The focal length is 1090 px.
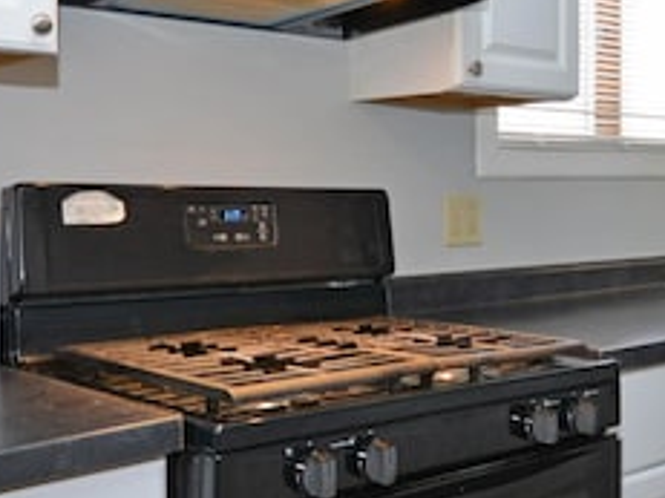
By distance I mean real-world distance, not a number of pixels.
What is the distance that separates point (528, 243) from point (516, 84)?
0.59 m

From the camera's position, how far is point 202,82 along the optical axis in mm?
2043

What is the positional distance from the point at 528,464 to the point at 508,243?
100 centimetres

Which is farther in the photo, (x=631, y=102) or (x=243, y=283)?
(x=631, y=102)

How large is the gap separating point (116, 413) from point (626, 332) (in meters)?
1.04

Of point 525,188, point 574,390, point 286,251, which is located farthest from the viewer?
point 525,188

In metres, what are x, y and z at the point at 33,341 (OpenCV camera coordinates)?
(-0.45, 0.14, 1.73)

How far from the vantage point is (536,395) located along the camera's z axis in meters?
1.61

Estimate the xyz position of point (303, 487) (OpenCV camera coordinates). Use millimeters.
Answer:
(-31, 283, 1331)

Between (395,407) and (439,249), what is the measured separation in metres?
1.01

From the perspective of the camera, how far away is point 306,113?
2185 mm

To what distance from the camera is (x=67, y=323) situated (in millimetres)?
1759

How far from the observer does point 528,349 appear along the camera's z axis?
1.70 meters

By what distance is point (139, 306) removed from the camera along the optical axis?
6.00 feet

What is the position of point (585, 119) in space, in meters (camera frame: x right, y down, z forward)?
(0.66, -0.34, 2.75)

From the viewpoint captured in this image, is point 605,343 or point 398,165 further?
point 398,165

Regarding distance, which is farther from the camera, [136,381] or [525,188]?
[525,188]

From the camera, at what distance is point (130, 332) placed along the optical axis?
5.95 ft

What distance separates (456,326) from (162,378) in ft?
2.35

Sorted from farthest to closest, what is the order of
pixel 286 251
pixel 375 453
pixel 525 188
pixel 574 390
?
pixel 525 188, pixel 286 251, pixel 574 390, pixel 375 453

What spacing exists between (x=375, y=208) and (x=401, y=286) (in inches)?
9.7

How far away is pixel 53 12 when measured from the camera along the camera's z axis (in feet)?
4.94

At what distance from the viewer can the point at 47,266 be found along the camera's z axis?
1729mm
